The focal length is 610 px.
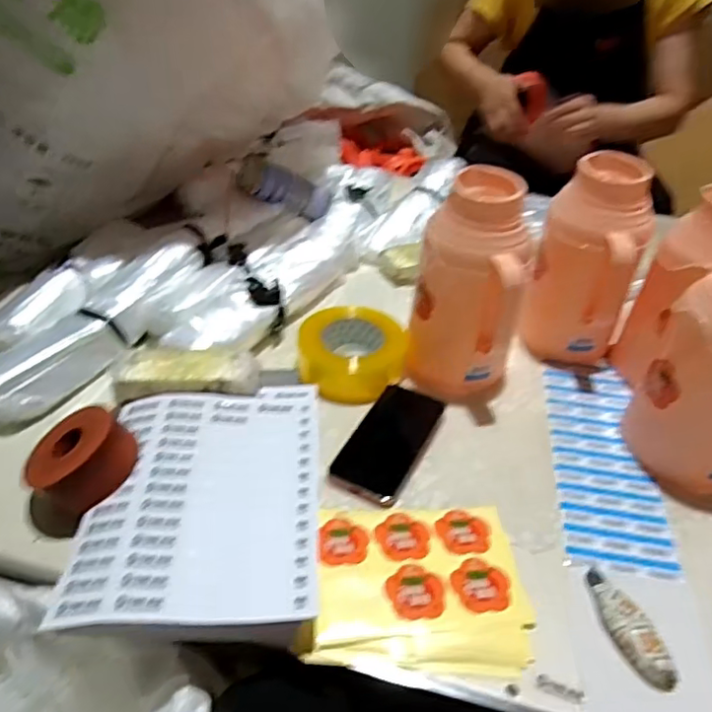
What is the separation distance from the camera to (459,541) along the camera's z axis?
22.65 inches

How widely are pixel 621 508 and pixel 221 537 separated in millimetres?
403

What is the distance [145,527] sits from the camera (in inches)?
21.01

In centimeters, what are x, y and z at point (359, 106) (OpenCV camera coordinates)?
(1.1, -81.9, 198.9)

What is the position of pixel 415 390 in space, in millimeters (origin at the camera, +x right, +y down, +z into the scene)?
(75, 43, 759)

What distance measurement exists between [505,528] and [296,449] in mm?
223

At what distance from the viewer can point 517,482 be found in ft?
2.128

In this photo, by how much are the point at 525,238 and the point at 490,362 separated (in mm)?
157

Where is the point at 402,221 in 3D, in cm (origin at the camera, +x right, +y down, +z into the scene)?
(7.6, -22.0, 99.1)

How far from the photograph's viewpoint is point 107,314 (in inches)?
30.12

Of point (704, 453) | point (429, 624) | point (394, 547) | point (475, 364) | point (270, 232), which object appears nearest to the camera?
point (429, 624)

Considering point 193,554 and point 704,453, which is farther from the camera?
point 704,453

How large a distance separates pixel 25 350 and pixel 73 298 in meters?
0.119

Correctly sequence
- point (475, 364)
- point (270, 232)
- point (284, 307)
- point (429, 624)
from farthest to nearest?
point (270, 232)
point (284, 307)
point (475, 364)
point (429, 624)

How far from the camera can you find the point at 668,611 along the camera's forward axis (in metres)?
0.540

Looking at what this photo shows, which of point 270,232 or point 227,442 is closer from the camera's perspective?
point 227,442

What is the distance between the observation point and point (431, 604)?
52.8 cm

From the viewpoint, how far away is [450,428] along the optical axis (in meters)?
0.702

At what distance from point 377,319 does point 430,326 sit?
0.235 feet

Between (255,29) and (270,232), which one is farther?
(270,232)

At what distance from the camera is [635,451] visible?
674mm

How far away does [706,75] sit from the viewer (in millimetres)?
1677

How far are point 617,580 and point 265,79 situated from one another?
0.766m
